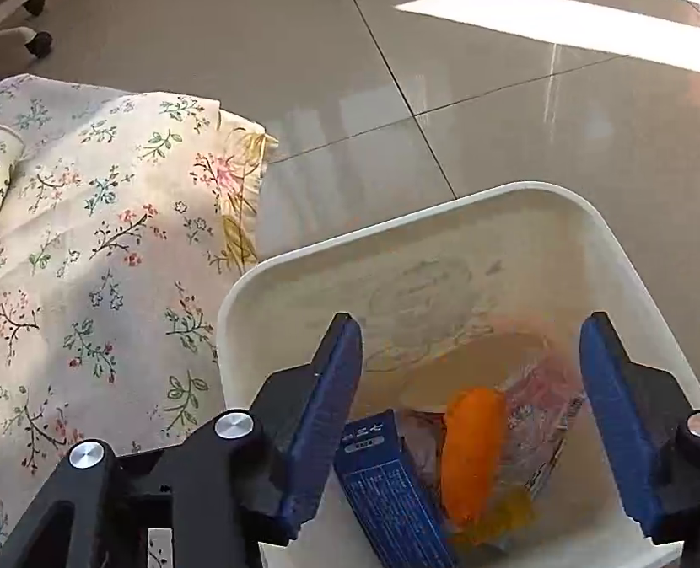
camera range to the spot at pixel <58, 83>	48.0 cm
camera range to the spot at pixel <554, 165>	59.4 cm
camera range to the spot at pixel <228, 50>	83.6 cm
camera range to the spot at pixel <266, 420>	9.1 cm
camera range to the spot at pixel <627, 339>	25.2 cm
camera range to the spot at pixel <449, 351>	43.0 cm
